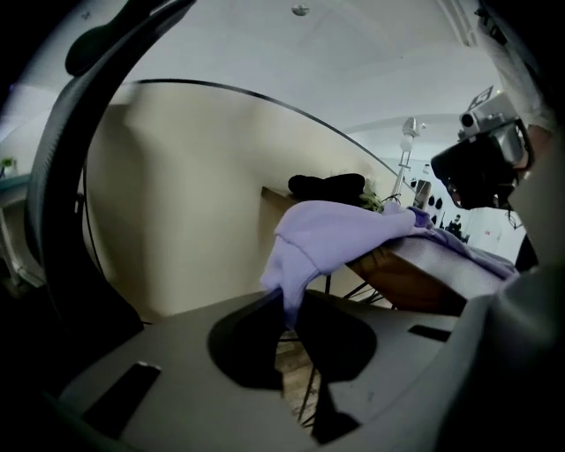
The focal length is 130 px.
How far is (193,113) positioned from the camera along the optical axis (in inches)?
9.57

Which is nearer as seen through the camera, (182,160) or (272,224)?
(182,160)

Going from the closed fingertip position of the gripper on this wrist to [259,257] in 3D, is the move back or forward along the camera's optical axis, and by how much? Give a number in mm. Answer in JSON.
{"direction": "forward", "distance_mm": 331}

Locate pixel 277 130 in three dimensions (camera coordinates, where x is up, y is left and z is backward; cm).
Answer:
(27.3, 2.3, -34.0)

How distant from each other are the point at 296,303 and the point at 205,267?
39.5 cm

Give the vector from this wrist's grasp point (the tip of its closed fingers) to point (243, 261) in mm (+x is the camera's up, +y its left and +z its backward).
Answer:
(-72, 148, -313)

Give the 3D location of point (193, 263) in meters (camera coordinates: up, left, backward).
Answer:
(-0.124, 0.287, -0.361)

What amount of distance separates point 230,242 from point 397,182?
0.693 meters

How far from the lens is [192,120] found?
0.249m

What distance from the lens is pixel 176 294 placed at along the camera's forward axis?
1.174ft

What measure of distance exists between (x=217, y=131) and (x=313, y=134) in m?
0.292

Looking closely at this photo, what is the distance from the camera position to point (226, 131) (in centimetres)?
29.3

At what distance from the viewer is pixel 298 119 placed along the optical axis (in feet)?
1.148

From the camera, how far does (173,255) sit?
1.081 ft

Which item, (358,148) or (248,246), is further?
(358,148)

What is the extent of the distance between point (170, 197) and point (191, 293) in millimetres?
331

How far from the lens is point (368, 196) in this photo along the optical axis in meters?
0.322

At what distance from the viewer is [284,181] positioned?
39.6cm

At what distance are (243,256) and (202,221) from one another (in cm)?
16.8

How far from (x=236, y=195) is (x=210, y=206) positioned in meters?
0.077

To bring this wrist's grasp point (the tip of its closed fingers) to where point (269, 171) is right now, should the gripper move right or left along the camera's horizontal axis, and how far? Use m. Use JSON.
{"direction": "left", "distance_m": 0.054}

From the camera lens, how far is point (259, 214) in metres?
0.398

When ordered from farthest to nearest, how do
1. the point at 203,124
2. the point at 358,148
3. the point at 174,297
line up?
the point at 358,148 → the point at 174,297 → the point at 203,124

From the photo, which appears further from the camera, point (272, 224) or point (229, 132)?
point (272, 224)

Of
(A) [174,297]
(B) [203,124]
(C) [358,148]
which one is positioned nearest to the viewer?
(B) [203,124]

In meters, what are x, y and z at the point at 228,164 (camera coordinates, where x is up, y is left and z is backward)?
(0.159, 0.153, -0.322)

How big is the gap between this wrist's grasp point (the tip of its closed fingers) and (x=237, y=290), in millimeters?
428
